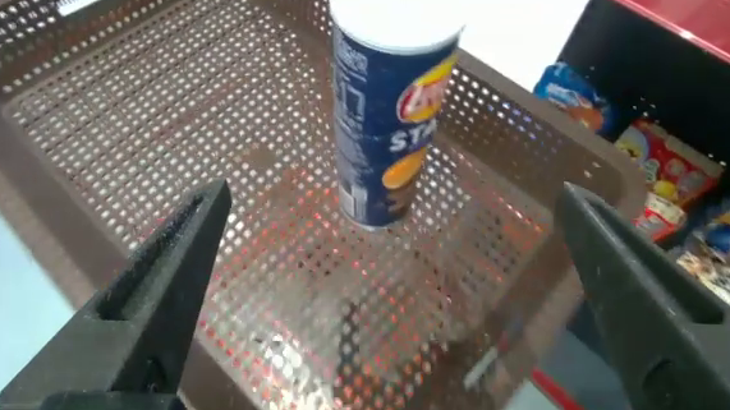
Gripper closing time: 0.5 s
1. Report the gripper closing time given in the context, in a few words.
0.5 s
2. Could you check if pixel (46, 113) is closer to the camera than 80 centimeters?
Yes.
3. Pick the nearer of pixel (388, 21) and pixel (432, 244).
pixel (388, 21)
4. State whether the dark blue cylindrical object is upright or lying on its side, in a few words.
upright
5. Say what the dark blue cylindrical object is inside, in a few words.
a brown perforated basket
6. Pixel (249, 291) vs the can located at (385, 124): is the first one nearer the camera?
No.
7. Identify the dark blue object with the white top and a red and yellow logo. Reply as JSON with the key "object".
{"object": "snack can"}
